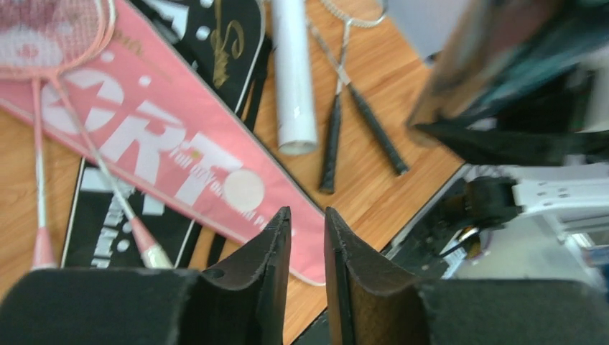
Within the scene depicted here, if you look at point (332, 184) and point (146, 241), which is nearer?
point (146, 241)

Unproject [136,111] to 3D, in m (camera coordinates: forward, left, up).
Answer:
(0.440, 0.249, 0.091)

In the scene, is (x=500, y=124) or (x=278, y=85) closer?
(x=500, y=124)

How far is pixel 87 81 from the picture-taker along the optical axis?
42.8 cm

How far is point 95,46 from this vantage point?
44.1 cm

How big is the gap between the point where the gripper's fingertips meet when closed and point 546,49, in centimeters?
16.1

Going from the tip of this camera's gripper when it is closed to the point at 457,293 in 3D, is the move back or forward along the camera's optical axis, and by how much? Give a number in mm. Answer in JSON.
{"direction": "back", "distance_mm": 117}

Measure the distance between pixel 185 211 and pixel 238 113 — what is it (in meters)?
0.186

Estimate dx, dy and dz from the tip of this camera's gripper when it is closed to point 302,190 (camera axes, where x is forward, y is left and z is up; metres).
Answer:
(0.368, 0.011, -0.007)

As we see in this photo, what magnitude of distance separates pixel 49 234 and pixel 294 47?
0.443 metres

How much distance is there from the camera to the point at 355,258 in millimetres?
87

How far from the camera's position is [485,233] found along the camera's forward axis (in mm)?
660

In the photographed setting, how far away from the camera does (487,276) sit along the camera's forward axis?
629mm

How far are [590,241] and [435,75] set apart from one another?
33.65 inches

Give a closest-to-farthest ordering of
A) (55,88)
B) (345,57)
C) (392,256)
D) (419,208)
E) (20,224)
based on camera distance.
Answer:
(20,224) → (55,88) → (392,256) → (419,208) → (345,57)

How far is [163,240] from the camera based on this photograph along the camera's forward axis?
42.0 cm

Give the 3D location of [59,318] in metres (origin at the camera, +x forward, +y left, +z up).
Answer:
(0.031, 0.025, -0.014)

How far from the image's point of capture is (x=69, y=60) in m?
0.425

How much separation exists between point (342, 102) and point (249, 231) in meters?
0.321

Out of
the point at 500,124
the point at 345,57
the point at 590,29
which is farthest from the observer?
the point at 345,57

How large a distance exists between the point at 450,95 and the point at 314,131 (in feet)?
0.938

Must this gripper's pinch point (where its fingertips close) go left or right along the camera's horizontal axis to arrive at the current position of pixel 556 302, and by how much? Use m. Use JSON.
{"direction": "right", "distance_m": 0.027}

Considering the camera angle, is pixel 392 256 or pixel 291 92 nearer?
pixel 291 92

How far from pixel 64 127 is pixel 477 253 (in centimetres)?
73.6

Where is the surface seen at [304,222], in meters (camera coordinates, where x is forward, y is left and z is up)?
(0.500, 0.009, -0.075)

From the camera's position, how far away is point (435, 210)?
0.623m

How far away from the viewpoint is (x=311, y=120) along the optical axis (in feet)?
1.692
